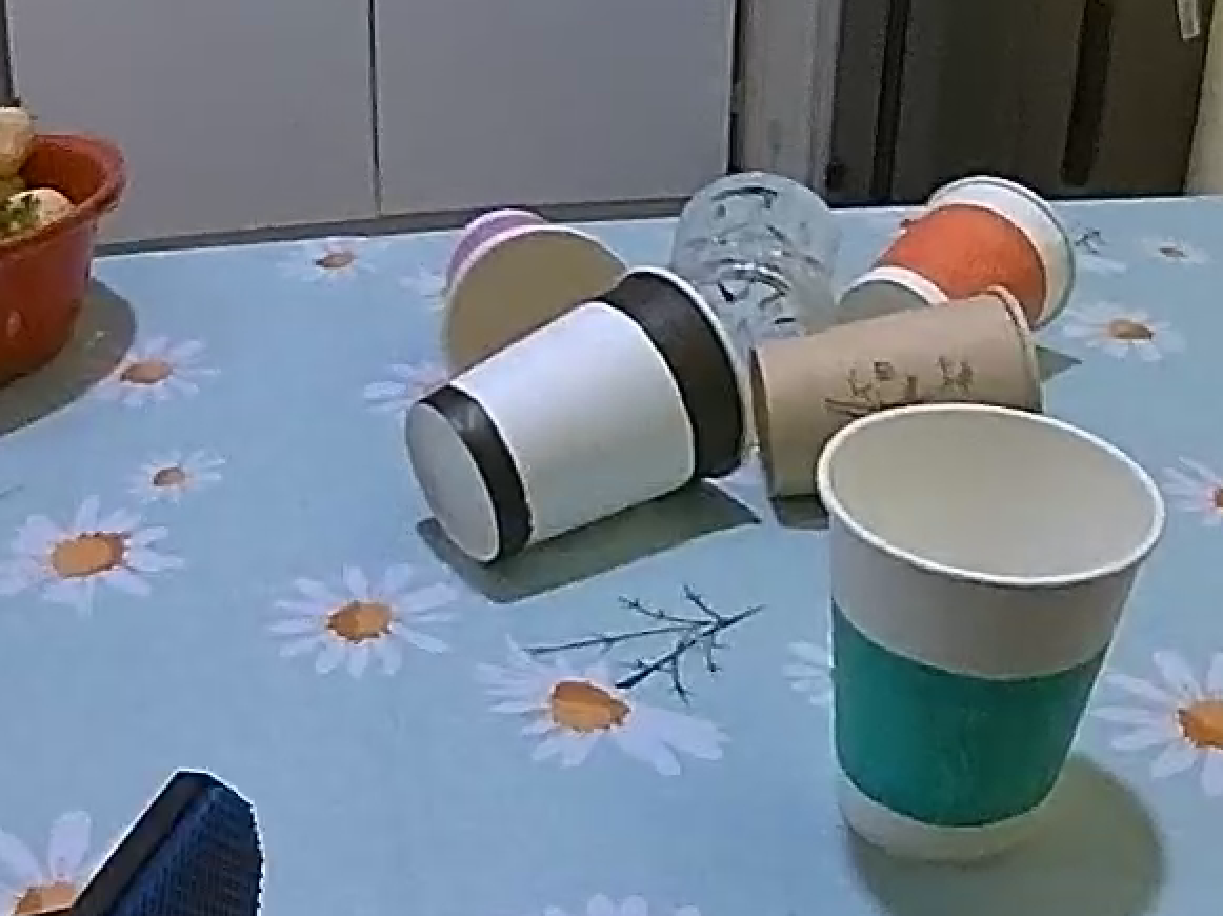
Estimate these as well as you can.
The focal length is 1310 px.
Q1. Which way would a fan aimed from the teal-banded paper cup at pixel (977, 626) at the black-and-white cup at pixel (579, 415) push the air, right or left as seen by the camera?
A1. Left.

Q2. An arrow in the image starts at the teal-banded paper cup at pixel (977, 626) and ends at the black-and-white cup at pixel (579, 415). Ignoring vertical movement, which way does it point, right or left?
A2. Left.

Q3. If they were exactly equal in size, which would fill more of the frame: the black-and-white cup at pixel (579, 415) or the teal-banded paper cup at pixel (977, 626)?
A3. The teal-banded paper cup.

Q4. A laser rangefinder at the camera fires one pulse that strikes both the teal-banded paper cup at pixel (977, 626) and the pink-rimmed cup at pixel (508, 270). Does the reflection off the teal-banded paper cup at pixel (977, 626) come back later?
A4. No.

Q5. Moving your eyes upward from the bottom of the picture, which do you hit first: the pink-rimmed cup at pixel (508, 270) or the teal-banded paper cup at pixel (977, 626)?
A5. The teal-banded paper cup.

